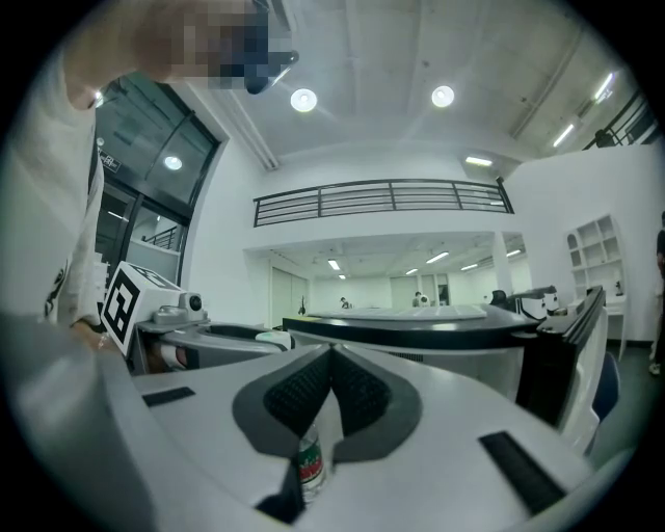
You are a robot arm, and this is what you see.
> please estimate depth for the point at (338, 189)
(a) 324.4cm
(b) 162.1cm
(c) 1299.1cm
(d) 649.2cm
a
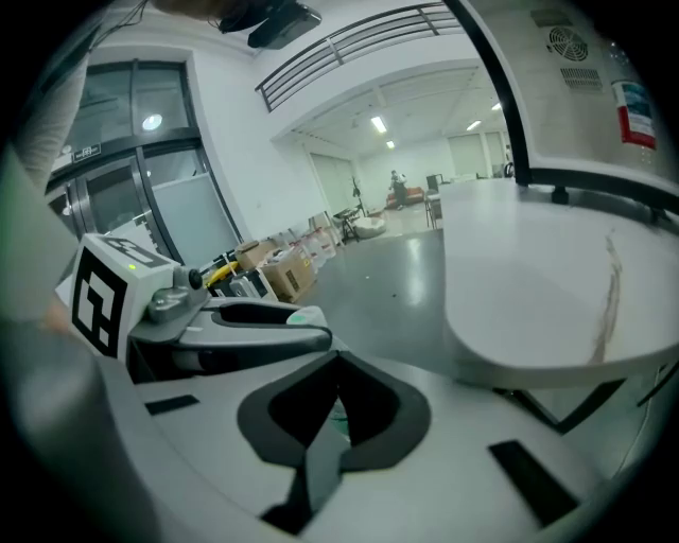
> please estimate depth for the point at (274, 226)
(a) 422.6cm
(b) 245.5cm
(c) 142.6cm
b
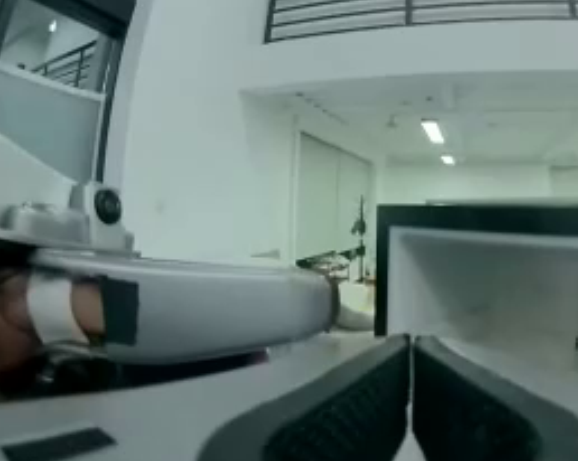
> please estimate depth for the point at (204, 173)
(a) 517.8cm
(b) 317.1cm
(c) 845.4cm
b
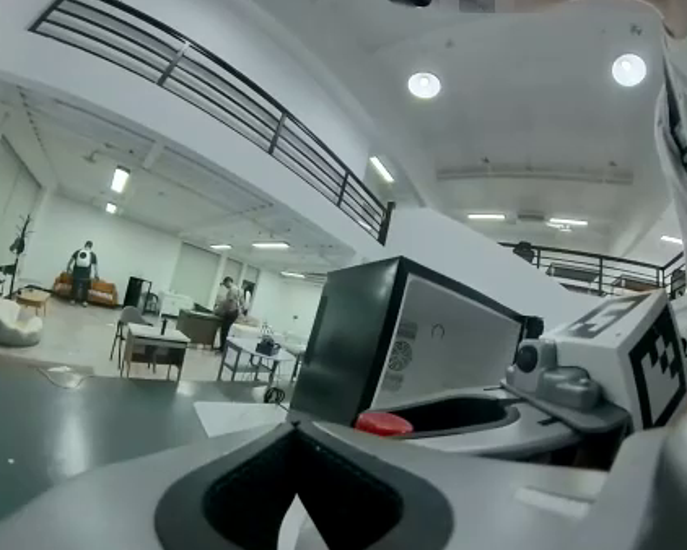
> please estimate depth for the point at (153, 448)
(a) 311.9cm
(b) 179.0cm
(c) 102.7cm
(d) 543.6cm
c
